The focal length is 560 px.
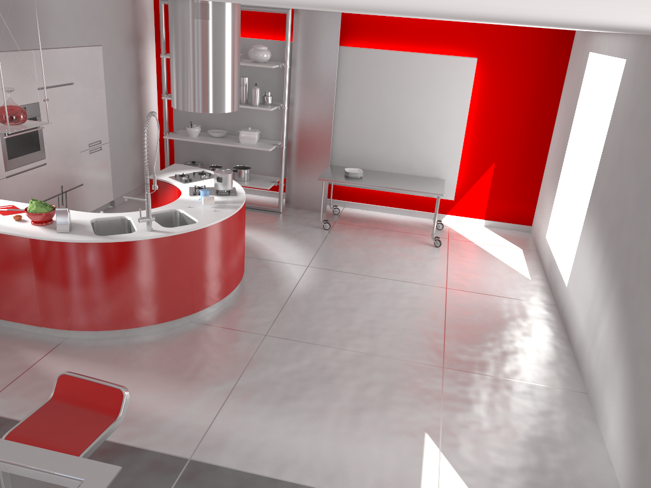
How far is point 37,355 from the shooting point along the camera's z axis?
4309mm

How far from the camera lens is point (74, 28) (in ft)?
20.3

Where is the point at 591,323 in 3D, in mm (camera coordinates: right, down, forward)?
(2133, 640, 4520)

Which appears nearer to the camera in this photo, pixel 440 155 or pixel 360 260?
pixel 360 260

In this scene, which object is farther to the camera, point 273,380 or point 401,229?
point 401,229

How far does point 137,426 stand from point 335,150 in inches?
190

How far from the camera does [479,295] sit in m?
5.81

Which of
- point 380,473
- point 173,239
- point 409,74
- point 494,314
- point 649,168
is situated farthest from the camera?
point 409,74

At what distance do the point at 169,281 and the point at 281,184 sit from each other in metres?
3.24

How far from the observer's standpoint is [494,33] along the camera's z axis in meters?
6.95

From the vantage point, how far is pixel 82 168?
22.0ft

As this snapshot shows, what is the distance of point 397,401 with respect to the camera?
411 cm

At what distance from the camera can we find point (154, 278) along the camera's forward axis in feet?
14.8

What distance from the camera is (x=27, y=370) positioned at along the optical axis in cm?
413

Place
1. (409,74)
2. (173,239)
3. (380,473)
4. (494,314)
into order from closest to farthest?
1. (380,473)
2. (173,239)
3. (494,314)
4. (409,74)

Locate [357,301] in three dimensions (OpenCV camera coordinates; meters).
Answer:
(0.31, 0.56, 5.50)

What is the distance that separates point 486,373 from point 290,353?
158cm

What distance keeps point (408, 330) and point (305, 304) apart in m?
1.01

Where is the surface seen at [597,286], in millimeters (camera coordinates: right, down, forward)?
(2175, 343, 4502)

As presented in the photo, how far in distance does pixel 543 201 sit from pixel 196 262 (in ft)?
15.1

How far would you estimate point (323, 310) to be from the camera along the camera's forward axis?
529cm

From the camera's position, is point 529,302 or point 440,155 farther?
point 440,155

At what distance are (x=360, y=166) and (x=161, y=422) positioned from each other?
15.6 feet
